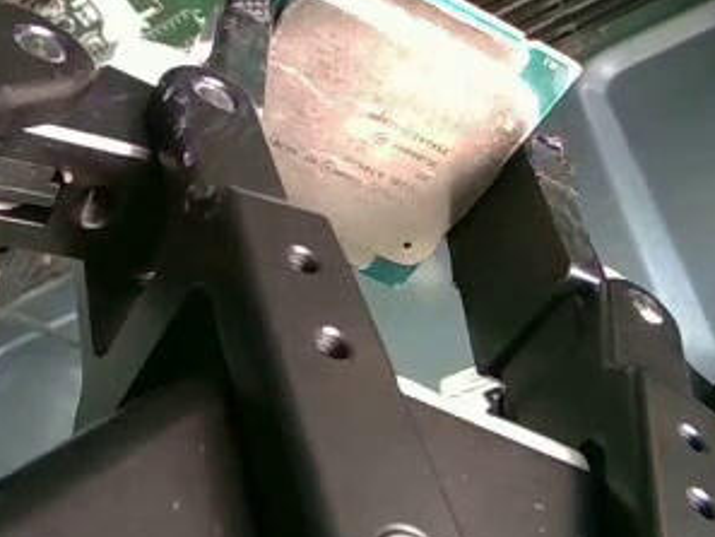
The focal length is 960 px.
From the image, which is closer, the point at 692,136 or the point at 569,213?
the point at 569,213

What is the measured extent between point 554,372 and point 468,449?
0.113 ft

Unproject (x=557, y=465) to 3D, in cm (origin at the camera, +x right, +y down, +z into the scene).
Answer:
(1.9, 1.8, 9.3)

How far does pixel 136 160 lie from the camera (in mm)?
110

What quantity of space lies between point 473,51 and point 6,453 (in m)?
0.245

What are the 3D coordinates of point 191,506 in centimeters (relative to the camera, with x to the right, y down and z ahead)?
(-1.2, 1.7, 7.1)

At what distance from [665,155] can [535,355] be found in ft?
0.491

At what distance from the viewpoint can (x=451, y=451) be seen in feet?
0.285

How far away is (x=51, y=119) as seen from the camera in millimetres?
103

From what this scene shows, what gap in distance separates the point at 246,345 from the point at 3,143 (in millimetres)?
40

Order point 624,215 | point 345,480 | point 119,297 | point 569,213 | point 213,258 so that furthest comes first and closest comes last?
1. point 624,215
2. point 569,213
3. point 119,297
4. point 213,258
5. point 345,480

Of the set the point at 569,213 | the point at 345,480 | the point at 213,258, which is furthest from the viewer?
the point at 569,213

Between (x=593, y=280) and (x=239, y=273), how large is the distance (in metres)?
0.057

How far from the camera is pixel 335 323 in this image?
3.29 inches

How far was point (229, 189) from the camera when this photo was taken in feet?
0.317

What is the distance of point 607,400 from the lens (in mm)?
105

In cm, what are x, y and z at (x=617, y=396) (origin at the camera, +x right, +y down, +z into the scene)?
(2.7, 1.3, 10.4)

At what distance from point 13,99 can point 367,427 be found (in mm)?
50

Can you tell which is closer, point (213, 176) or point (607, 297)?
point (213, 176)

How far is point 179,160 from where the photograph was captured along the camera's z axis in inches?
4.07

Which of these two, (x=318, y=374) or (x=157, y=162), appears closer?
(x=318, y=374)

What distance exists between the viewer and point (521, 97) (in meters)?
0.141

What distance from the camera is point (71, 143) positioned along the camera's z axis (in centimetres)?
10.5
